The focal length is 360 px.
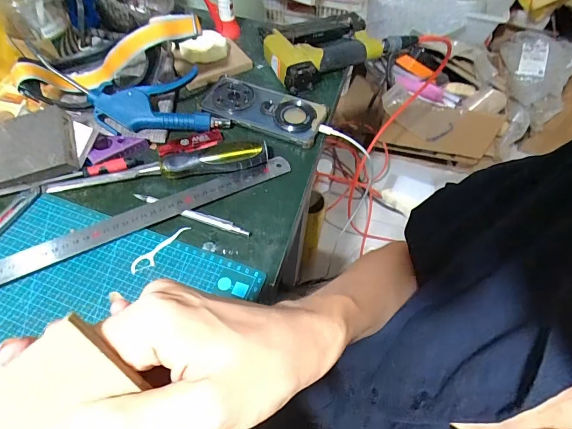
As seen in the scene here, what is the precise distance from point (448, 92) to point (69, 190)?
1.06m

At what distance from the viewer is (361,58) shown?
0.56m

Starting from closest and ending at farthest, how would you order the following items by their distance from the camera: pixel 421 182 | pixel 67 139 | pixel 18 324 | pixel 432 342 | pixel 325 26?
pixel 432 342, pixel 18 324, pixel 67 139, pixel 325 26, pixel 421 182

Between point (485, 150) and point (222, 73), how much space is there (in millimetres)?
1049

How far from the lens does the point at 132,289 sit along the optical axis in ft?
1.14

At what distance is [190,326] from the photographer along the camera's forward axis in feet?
0.51

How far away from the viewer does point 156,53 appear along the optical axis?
0.44m

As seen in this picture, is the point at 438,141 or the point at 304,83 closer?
the point at 304,83

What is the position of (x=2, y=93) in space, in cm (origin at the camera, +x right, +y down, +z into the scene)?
(-37.8, -16.2, 47.6)

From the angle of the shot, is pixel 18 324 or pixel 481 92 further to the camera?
pixel 481 92

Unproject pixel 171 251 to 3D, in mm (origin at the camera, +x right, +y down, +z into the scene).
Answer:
(-120, 38, 374)

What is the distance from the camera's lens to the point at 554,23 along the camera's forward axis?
1154 mm

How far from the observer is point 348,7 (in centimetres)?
115.3

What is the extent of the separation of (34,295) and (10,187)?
5.65 inches

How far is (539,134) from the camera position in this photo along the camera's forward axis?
4.607 ft

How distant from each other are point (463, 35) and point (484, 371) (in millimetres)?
1231

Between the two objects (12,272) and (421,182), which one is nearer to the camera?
(12,272)

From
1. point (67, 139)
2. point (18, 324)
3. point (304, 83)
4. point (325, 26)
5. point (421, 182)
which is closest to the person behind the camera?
point (18, 324)

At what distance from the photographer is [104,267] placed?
0.36 metres

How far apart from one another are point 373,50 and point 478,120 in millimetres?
703

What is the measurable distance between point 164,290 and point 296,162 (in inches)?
12.10

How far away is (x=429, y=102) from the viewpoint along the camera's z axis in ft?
3.53

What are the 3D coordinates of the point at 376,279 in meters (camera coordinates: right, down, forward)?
(0.072, 0.052, 0.285)
